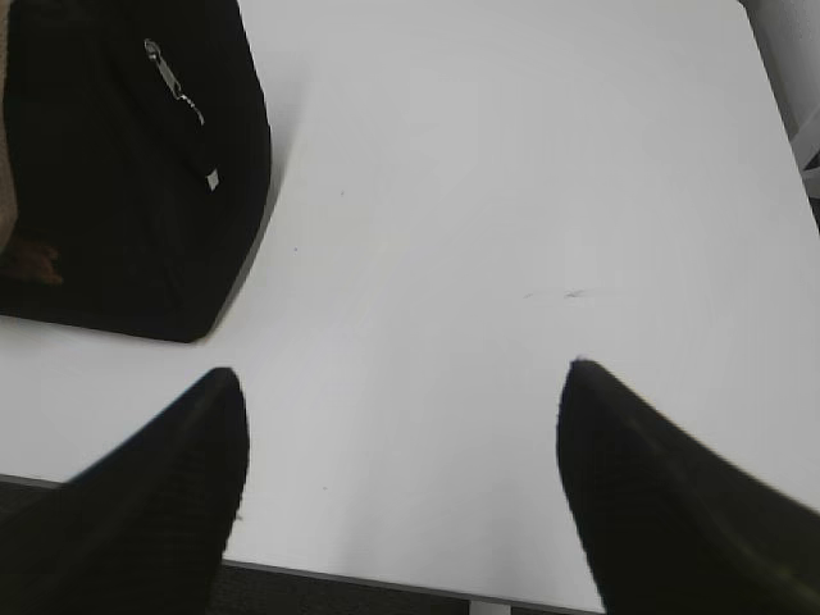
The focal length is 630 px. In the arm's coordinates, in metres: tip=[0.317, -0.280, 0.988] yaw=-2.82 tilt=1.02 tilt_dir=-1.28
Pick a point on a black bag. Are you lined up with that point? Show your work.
Black bag: pixel (115, 165)
Spot straight below the gripper: (378, 601)
Gap right in the image ≈ -0.125 m
Gap up in the image ≈ 0.162 m
Image right, in the arm's axes = (cos(yaw), sin(yaw)) = (cos(-2.82), sin(-2.82)) = (-0.949, -0.316)
Image up, in the arm's axes = (-sin(yaw), cos(yaw)) = (0.316, -0.949)
Move = gap right × image right + gap up × image up = -0.125 × (-0.949, -0.316) + 0.162 × (0.316, -0.949) = (0.170, -0.114) m
New position = tip + move = (0.317, -0.280) + (0.170, -0.114) = (0.487, -0.394) m
Distance to move = √(0.170² + (-0.114)²) = 0.205 m
Lined up (within 0.02 m)? 0.205 ≥ 0.02, so no
